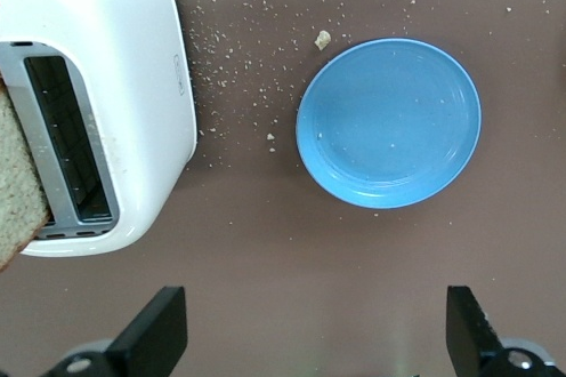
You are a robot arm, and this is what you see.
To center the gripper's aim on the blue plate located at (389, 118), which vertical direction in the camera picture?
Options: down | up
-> up
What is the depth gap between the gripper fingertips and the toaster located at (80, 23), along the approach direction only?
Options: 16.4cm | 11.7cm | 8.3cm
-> 11.7cm
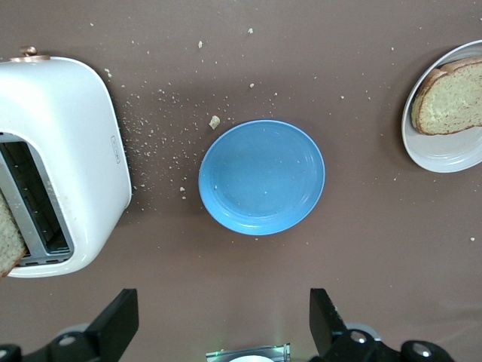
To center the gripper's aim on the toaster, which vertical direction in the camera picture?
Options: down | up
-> up
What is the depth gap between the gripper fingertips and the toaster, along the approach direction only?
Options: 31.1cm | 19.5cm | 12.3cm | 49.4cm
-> 12.3cm
